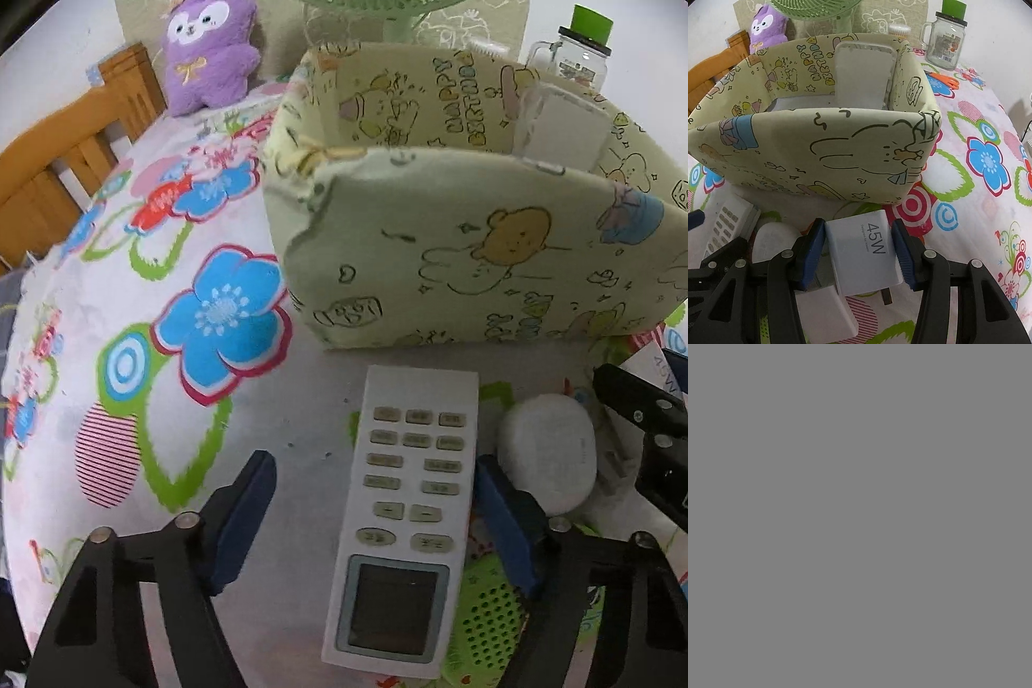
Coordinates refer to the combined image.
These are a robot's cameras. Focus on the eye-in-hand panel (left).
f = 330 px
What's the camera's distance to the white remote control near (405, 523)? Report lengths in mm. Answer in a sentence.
The distance between the lens and the white remote control near (405, 523) is 95 mm.
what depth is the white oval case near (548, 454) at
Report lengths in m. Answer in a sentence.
The white oval case near (548, 454) sits 0.104 m from the camera.
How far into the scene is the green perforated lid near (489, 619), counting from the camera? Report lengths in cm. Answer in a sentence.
The green perforated lid near (489, 619) appears at a camera distance of 8.5 cm.
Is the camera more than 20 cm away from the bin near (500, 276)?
nope
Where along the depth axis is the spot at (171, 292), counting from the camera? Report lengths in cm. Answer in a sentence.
The z-distance from the camera to the spot at (171, 292) is 17.7 cm.
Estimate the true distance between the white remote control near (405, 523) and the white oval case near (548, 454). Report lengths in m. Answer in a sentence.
Measured in 3D, the distance from the white remote control near (405, 523) to the white oval case near (548, 454) is 0.063 m.
